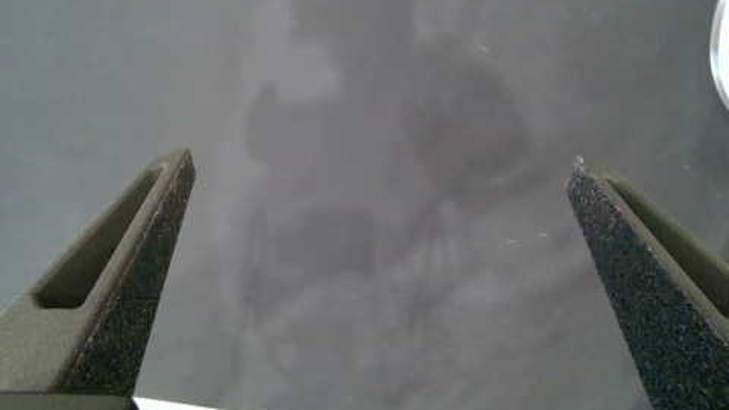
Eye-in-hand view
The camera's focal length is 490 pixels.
### How far does pixel (550, 394) lie from the point of view of this shot? (in cm) Just the number.
34.8

### Range to pixel (532, 132)? (in cm) Just the number.
27.4

### Find the distance between pixel (527, 11) and pixel (56, 359). (in cm) Just the number.
25.1

### How much is the distance from pixel (477, 394) to pixel (550, 394)? (in cm) Just the number.
4.9

### Say the depth of pixel (527, 11). (in cm) Just the number.
24.8

